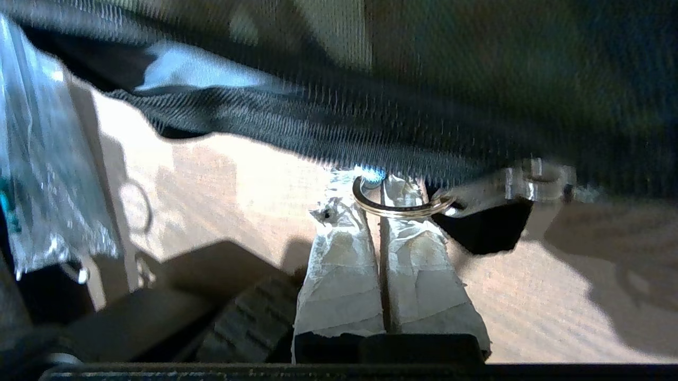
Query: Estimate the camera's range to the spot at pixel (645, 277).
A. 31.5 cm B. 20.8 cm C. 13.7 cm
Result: B
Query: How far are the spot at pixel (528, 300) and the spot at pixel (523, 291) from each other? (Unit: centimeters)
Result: 0.8 cm
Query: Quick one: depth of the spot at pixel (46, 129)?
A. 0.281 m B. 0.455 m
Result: B
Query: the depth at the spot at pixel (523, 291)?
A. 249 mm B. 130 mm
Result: A
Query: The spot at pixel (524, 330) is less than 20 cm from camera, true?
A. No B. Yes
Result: A
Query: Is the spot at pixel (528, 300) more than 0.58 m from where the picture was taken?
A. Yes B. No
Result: B
